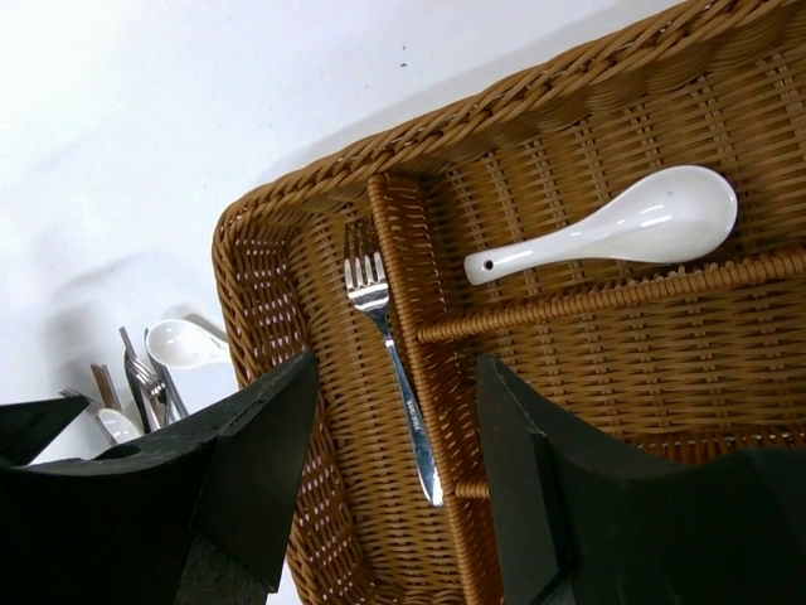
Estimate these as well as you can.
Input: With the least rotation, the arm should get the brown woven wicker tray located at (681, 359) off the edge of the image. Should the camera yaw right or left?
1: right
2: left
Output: 2: left
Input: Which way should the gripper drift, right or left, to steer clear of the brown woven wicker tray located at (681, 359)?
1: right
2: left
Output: 2: left
